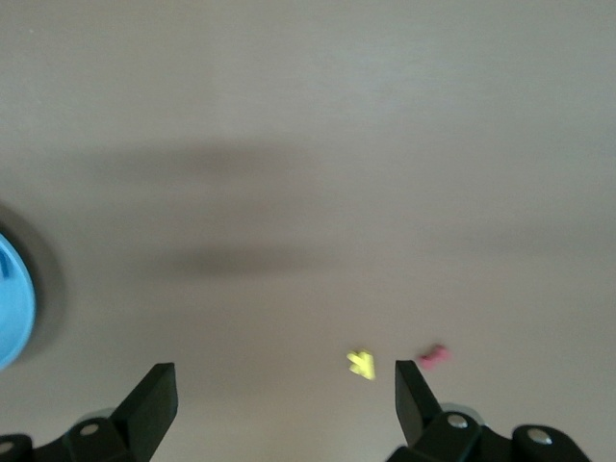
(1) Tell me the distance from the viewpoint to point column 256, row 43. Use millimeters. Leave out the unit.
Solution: 322
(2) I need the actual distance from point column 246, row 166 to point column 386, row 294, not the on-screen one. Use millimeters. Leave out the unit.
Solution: 195
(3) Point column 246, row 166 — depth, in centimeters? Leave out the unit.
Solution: 35.3
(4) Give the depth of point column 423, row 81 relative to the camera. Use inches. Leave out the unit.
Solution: 13.2
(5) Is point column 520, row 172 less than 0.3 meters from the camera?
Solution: no
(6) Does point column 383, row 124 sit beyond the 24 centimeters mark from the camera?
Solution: yes
